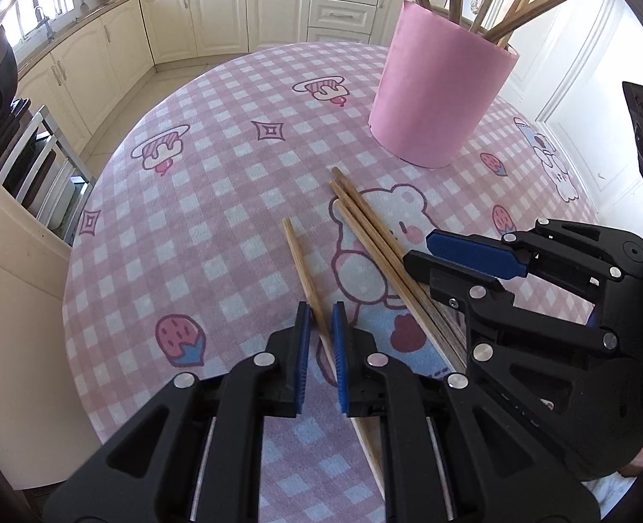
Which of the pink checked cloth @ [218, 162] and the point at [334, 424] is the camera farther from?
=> The pink checked cloth @ [218, 162]
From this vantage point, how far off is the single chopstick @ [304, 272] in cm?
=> 13.4 centimetres
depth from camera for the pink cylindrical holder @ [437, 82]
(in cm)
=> 11.0 centimetres
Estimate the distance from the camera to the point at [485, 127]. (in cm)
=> 21.2 centimetres
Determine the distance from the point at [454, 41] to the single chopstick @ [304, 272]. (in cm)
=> 14.8 centimetres
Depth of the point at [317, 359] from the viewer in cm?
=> 12.0 centimetres
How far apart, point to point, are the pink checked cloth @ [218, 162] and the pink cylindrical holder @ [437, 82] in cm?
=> 14.8 centimetres
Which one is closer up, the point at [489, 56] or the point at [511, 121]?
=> The point at [489, 56]
